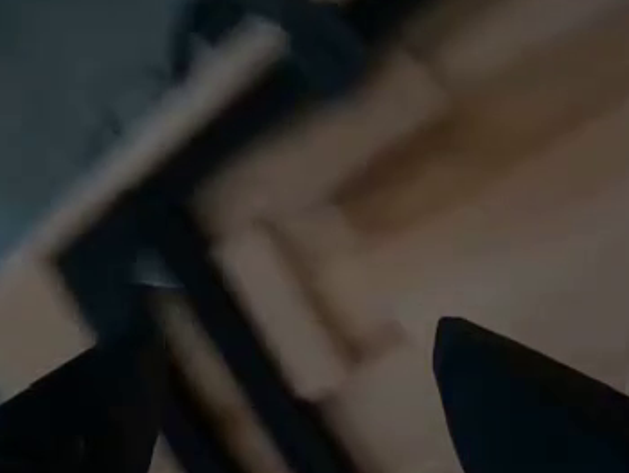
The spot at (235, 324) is 2 cm above the tabletop.
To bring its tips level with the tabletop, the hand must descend 14 cm.
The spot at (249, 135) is 2 cm above the tabletop.
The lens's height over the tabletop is 24 cm.
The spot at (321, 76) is 3 cm above the tabletop.
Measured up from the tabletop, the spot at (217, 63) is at 0 cm.
